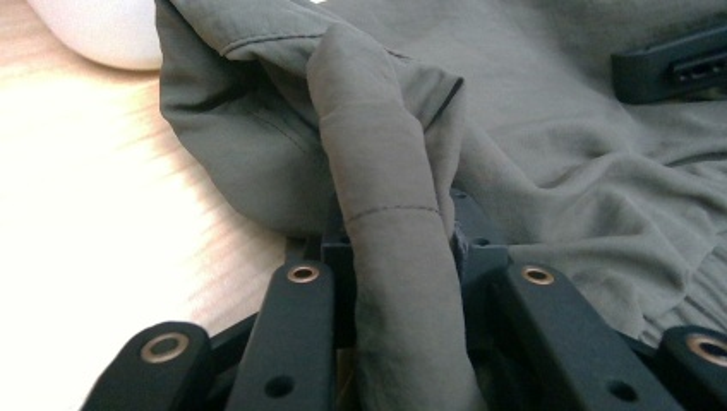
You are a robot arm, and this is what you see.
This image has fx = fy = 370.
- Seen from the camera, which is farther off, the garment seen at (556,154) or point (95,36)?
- the garment seen at (556,154)
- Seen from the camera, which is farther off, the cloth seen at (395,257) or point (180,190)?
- point (180,190)
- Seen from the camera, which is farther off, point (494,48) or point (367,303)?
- point (494,48)
